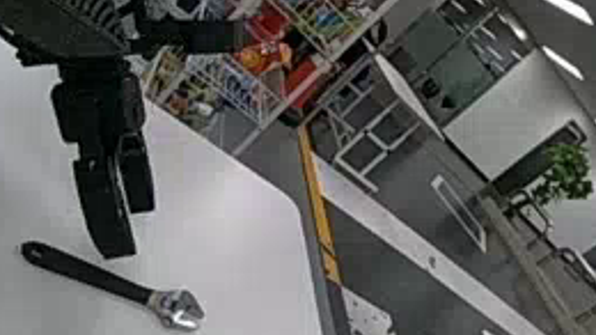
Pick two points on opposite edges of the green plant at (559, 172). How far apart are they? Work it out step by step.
Real size ≈ 81.2 cm
Edges: (555, 144), (564, 199)
Size in the image = √((564 − 555)² + (199 − 144)²) = 56 px
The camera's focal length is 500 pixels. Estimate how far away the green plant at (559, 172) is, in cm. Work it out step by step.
Depth = focal length × real size / size in the image = 500 × 81.2 / 56 = 725.0 cm
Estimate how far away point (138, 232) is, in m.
0.579
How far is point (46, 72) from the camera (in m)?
0.652
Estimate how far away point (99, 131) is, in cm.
40.6
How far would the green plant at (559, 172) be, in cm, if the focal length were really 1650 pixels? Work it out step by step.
Depth = focal length × real size / size in the image = 1650 × 81.2 / 56 = 2392.5 cm
